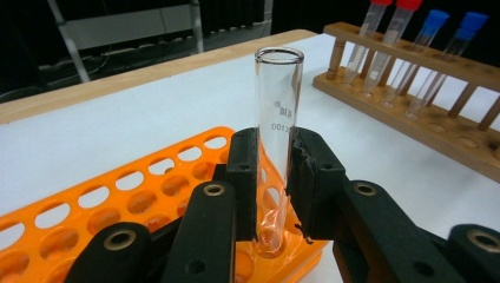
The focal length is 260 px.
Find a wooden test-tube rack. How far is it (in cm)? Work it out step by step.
Pixel: (464, 138)
Edge pixels: (399, 129), (439, 51)
Size in pixels = √((439 − 399)² + (129 − 51)²) = 88 px
Physical size ≈ 8.9 cm
Depth = focal length × physical size / size in pixels = 260 × 8.9 / 88 = 26.3 cm
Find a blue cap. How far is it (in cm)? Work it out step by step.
Pixel: (474, 19)
Edge pixels: (462, 20), (478, 30)
Size in pixels = √((478 − 462)² + (30 − 20)²) = 19 px
Physical size ≈ 1.6 cm
Depth = focal length × physical size / size in pixels = 260 × 1.6 / 19 = 21.9 cm
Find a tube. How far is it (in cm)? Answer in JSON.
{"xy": [278, 60], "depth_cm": 6.5}
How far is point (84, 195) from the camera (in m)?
0.180
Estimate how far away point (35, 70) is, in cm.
125.7
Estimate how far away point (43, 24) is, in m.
1.582
